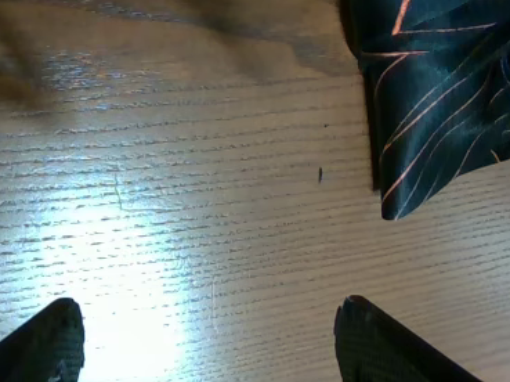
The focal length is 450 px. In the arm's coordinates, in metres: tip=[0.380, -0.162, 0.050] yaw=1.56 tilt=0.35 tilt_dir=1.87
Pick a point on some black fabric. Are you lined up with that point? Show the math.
Black fabric: at (498, 0)
Spot straight below the gripper: (149, 205)
Error right in the picture ≈ 0.123 m
Error up in the picture ≈ 0.065 m
Picture right, in the arm's axes = (cos(yaw), sin(yaw)) = (cos(1.56), sin(1.56)) = (0.011, 1.000)
Picture up, in the arm's axes = (-sin(yaw), cos(yaw)) = (-1.000, 0.011)
Move = error right × picture right + error up × picture up = 0.123 × (0.011, 1.000) + 0.065 × (-1.000, 0.011) = (-0.064, 0.124) m
Target = tip + move = (0.380, -0.162) + (-0.064, 0.124) = (0.316, -0.038) m
Distance to move = √((-0.064)² + 0.124²) = 0.140 m
Lined up (within 0.02 m)? 0.140 ≥ 0.02, so no
